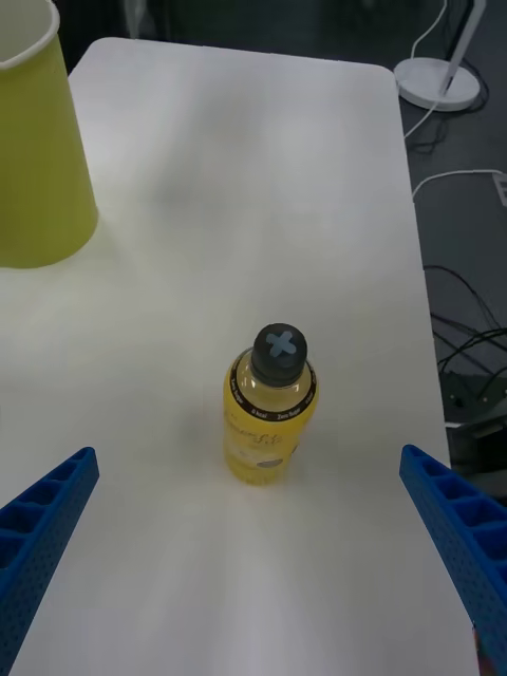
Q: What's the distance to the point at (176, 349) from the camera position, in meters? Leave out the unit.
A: 0.458
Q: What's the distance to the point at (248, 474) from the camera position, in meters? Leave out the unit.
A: 0.350
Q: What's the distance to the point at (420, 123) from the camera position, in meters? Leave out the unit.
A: 2.030
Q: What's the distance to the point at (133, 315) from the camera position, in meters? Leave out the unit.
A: 0.479
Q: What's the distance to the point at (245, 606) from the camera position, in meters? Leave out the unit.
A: 0.333
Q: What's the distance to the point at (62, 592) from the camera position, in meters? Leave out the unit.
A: 0.333
